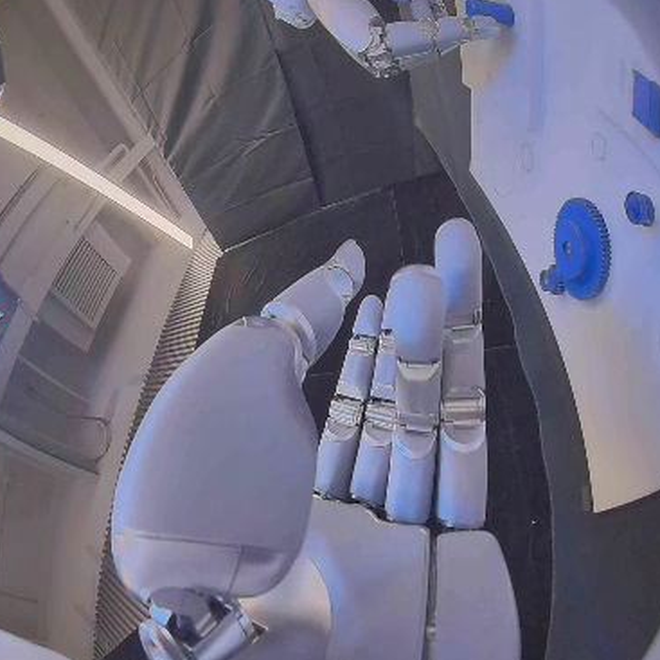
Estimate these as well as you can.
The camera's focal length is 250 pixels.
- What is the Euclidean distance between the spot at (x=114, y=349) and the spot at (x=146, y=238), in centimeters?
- 88.6 cm
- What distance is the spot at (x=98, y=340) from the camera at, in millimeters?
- 1154 mm
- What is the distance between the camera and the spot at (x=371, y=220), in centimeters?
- 108.4 cm
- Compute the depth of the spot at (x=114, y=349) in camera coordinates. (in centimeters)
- 121.4 cm
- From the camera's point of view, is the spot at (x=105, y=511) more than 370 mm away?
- yes
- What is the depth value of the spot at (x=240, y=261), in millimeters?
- 1284 mm
